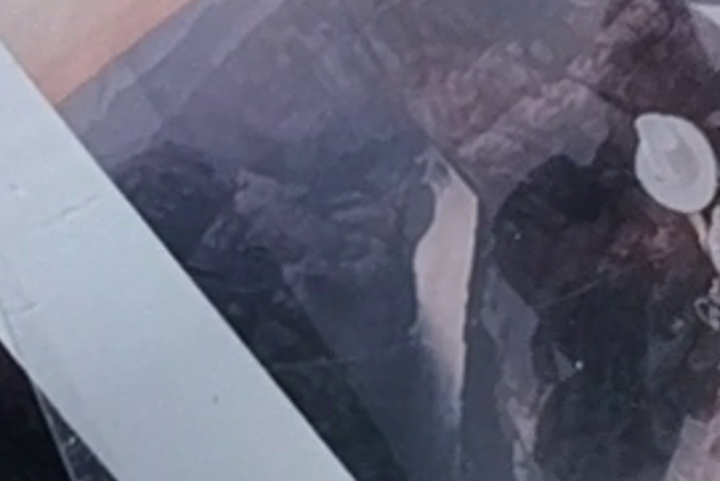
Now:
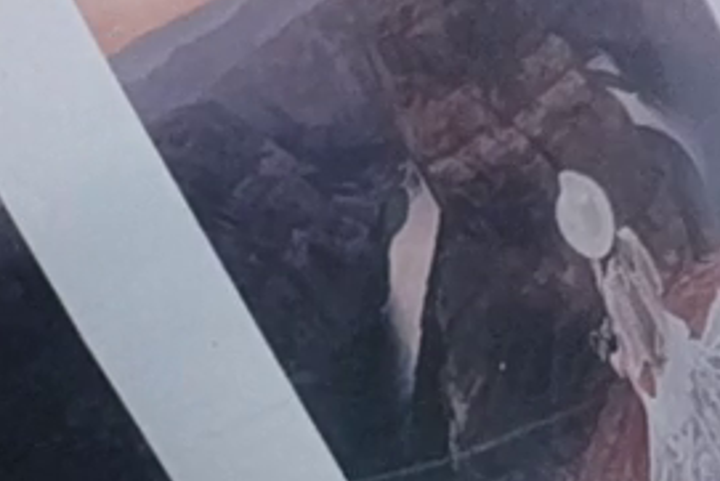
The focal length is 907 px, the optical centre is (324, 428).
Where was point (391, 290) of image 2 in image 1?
[421, 307]
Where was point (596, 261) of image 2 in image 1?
[696, 214]
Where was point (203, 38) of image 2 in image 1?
[146, 72]
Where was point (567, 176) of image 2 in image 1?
[646, 121]
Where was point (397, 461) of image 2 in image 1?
out of view
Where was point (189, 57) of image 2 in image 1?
[132, 98]
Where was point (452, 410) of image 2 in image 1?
[516, 430]
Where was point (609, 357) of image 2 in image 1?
out of view
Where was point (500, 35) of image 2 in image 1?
out of view
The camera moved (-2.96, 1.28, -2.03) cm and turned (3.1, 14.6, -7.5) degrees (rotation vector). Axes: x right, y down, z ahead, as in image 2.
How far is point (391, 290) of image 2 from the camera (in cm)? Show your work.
Same point in image 1: (421, 307)
Lens distortion: small
Corrected for the turn = (421, 307) rotated by (-3.1, -14.6, 7.5) degrees = (201, 355)
Disparity in x = 201 - 391 = -190 px
Pixels from centre = 201 - 324 = -123 px
Depth = (focal length * move right - pixels from centre * move ahead) / disparity = (907 * (-2.96) - (-123) * (-2.03)) / (-190) = (-2684.72 - 249.69) / (-190) = -2934.41 / (-190) = 15.4 cm
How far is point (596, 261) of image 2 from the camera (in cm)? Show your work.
Same point in image 1: (696, 214)
Lens distortion: too large to triangulate
Depth by eye ~ 20.0 cm
